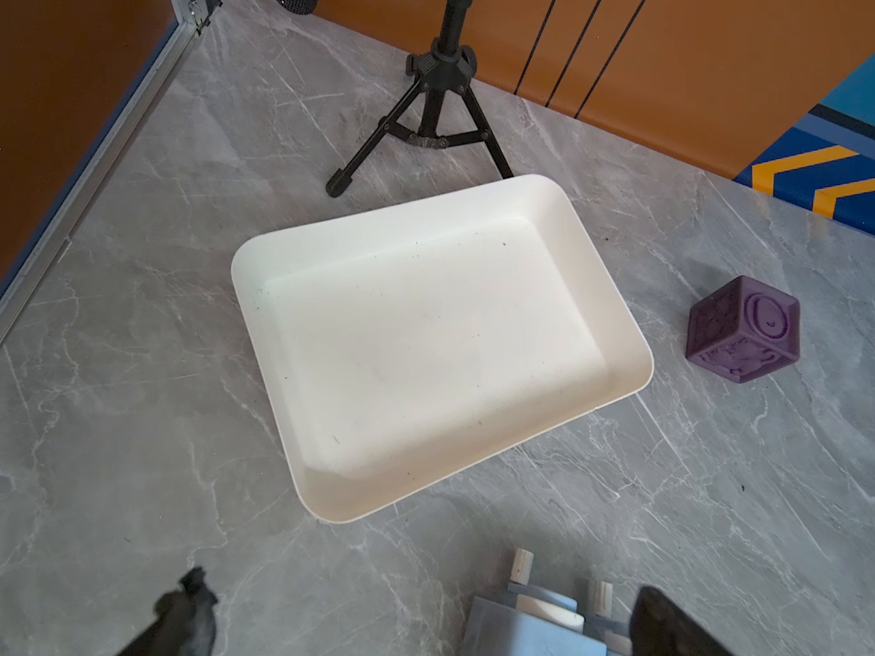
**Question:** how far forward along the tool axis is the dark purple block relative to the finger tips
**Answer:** 25.8cm.

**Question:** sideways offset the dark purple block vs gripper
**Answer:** Right: 25.2cm.

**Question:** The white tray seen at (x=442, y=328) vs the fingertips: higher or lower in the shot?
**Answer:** Higher.

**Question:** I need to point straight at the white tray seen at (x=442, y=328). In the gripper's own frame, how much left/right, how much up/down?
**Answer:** Right: 1.1cm, down: 4.0cm.

